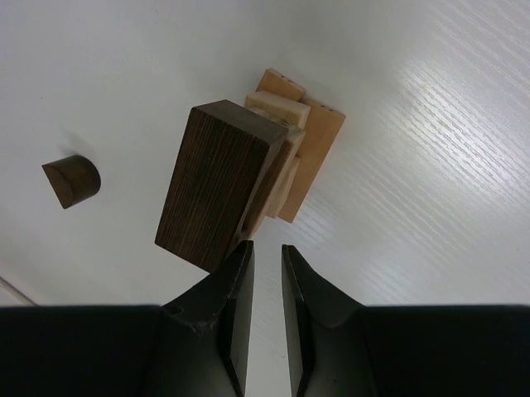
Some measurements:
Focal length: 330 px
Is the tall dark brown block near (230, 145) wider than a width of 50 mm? No.
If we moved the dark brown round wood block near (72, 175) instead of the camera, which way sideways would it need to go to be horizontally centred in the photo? Right.
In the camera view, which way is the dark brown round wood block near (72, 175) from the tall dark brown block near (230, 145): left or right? Left.
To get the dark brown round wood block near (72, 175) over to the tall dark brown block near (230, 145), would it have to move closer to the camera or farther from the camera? Closer.
